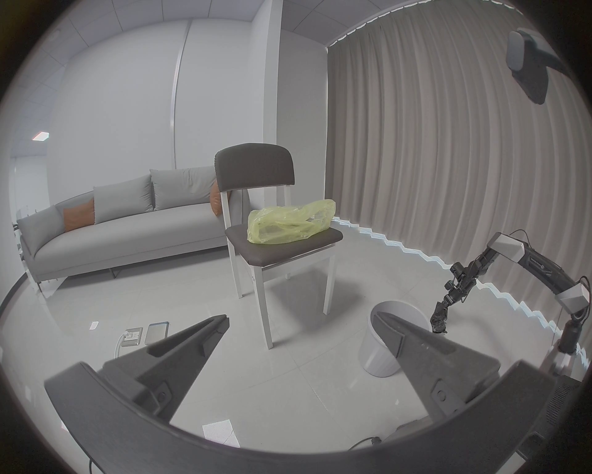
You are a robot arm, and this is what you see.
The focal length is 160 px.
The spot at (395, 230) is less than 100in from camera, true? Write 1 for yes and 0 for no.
1
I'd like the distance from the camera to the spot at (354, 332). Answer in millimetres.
about 658mm
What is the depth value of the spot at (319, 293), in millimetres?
about 922mm
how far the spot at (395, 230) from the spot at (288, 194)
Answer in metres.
about 1.334m
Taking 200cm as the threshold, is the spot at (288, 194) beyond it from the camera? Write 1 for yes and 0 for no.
0
